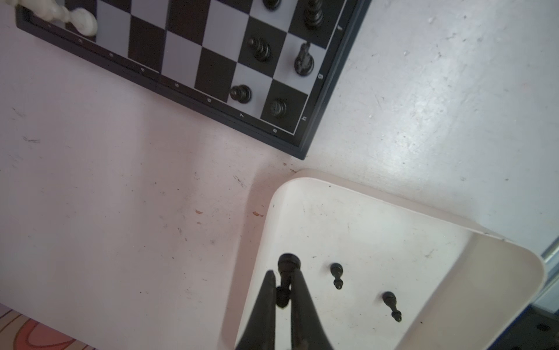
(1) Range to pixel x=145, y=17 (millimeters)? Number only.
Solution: 139
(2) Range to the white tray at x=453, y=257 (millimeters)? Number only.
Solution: 172
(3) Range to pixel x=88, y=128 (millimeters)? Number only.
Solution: 198
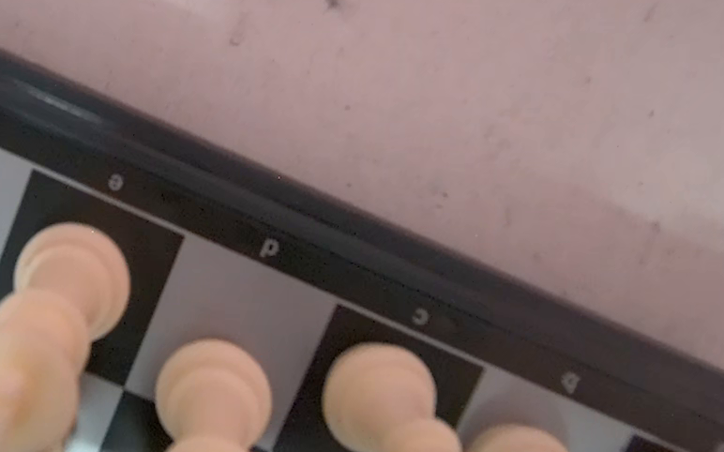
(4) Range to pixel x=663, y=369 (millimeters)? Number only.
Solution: 127
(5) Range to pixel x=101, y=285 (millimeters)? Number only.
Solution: 89
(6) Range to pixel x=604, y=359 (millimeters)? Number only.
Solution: 124
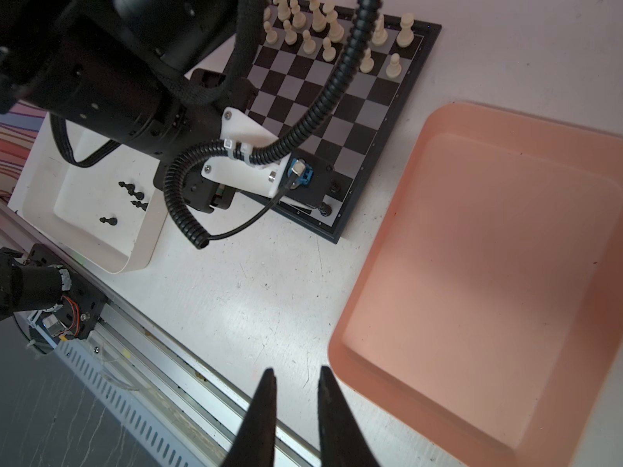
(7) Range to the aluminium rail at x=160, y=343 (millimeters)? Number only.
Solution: 355
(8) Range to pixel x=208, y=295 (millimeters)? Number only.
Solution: 342
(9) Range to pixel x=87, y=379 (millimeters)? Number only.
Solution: 370
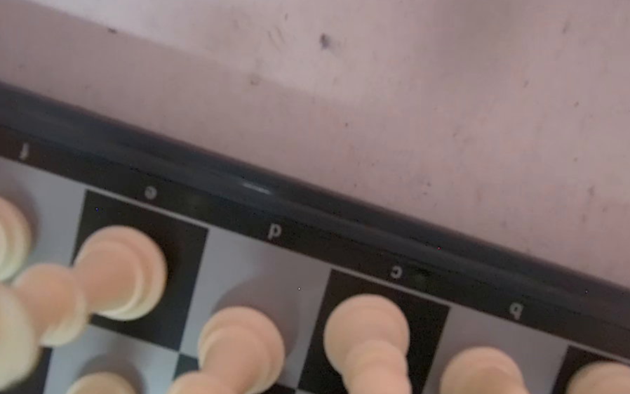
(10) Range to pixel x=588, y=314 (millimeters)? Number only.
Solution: 97
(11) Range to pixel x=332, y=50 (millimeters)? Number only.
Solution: 118
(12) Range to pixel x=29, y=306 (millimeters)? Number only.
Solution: 65
